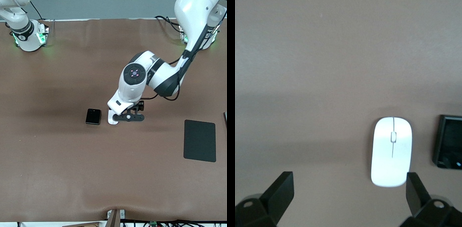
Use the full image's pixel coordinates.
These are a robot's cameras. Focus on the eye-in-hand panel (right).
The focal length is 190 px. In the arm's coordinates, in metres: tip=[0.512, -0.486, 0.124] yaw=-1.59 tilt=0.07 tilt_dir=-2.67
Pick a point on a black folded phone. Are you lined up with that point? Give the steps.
Black folded phone: at (460, 143)
Where the gripper would land: (352, 138)
Gap right in the image ≈ 0.165 m
Gap up in the image ≈ -0.012 m
Image right, in the arm's axes = (cos(yaw), sin(yaw)) = (cos(-1.59), sin(-1.59)) = (-0.019, -1.000)
Image up, in the arm's axes = (-sin(yaw), cos(yaw)) = (1.000, -0.019)
Move = gap right * image right + gap up * image up = 0.165 * (-0.019, -1.000) + (-0.012) * (1.000, -0.019) = (-0.015, -0.165) m
Goal = tip + move = (0.512, -0.486) + (-0.015, -0.165) = (0.497, -0.651) m
Distance to move = sqrt((-0.015)^2 + (-0.165)^2) = 0.166 m
Lined up (within 0.02 m)? 0.166 >= 0.02, so no
